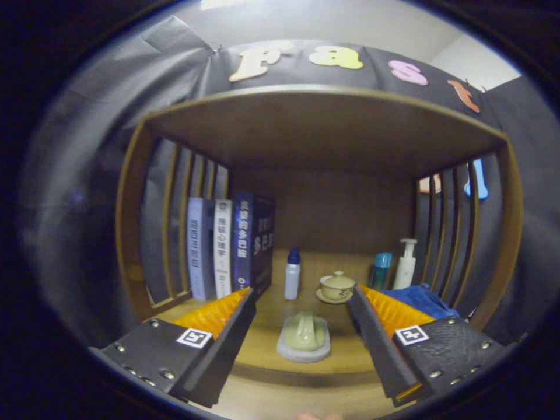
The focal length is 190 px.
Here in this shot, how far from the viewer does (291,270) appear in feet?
1.290

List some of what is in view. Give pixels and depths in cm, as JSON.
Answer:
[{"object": "blue cap", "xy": [294, 256], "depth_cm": 40.6}, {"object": "wooden top board", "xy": [325, 125], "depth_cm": 24.2}, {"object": "blue cloth", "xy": [421, 300], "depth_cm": 23.2}, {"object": "saucer", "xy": [331, 298], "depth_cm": 35.9}, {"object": "teal bottle", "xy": [381, 269], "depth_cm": 36.5}, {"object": "white pump bottle", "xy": [406, 263], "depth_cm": 35.5}]

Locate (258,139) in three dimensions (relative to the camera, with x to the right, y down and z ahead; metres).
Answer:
(-0.042, -0.141, 0.315)

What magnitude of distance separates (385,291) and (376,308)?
27.7cm

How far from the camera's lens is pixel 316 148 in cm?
33.6

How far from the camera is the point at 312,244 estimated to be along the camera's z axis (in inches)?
19.22

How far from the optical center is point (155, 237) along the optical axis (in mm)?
528

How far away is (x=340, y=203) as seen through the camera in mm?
482

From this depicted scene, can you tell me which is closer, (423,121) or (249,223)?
(423,121)

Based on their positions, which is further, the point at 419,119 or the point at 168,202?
the point at 168,202

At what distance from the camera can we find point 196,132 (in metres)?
0.277

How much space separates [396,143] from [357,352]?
0.383m

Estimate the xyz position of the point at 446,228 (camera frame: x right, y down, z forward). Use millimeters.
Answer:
(342, 40, 283)

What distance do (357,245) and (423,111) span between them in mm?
405

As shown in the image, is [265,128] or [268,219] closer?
[265,128]

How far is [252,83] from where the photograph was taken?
0.596 m

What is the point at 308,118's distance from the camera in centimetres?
22.7

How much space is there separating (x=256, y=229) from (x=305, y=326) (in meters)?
0.229
